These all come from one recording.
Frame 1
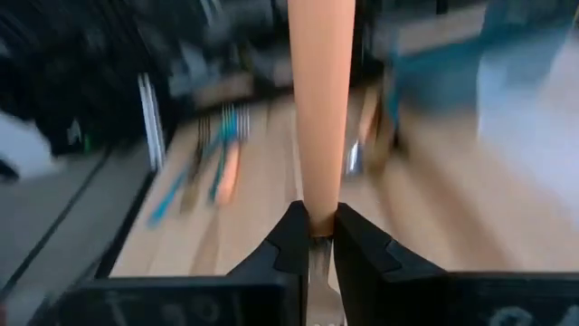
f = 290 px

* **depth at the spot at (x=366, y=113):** 18.0 in
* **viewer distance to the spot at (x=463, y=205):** 11.5 in
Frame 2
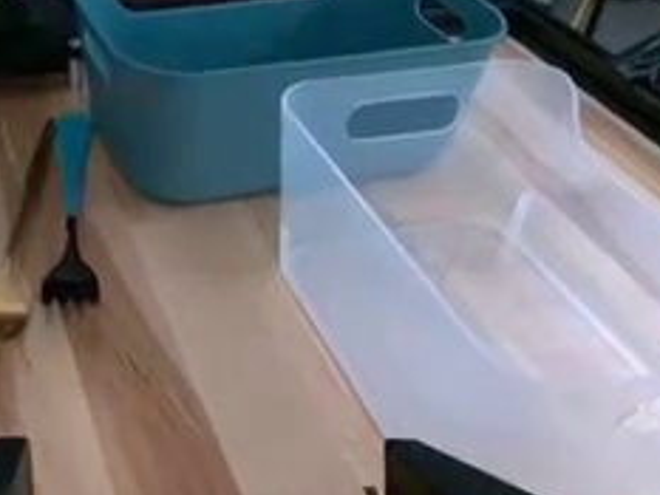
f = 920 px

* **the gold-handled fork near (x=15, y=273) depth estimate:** 15.6 in
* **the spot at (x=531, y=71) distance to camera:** 18.1 in
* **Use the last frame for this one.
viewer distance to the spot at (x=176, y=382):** 14.3 in
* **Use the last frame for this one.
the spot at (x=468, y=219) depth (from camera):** 19.4 in
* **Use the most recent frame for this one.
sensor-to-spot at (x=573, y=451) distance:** 12.0 in
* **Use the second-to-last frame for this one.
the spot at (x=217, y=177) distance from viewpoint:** 16.9 in
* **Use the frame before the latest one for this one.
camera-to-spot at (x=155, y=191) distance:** 17.3 in
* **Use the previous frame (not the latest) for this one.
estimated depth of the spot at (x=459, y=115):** 15.9 in
